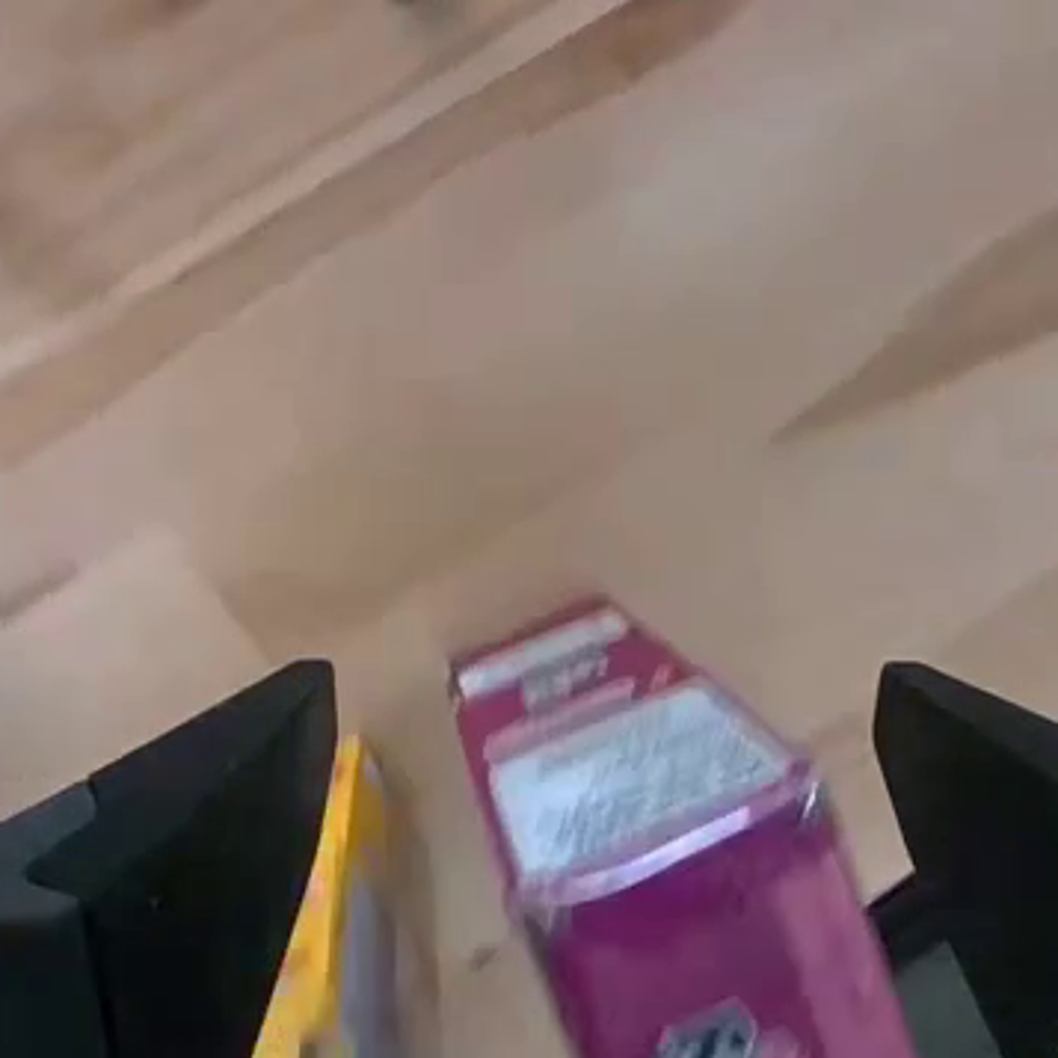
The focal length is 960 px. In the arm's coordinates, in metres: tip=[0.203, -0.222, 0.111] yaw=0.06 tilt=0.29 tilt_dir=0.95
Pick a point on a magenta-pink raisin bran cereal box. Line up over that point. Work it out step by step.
Magenta-pink raisin bran cereal box: at (659, 846)
Going straight down, the gripper lands at: (479, 556)
Error right in the image: about 0.008 m
Error up in the image: about -0.020 m
Image right, in the arm's axes = (cos(yaw), sin(yaw)) = (cos(0.06), sin(0.06)) = (0.998, 0.060)
Image up, in the arm's axes = (-sin(yaw), cos(yaw)) = (-0.060, 0.998)
Move = error right * image right + error up * image up = 0.008 * (0.998, 0.060) + (-0.020) * (-0.060, 0.998) = (0.009, -0.019) m
New position = tip + move = (0.203, -0.222) + (0.009, -0.019) = (0.212, -0.241) m
Length of the move = sqrt(0.009^2 + (-0.019)^2) = 0.021 m
Already lined up (within 0.02 m)? 0.021 >= 0.02, so no
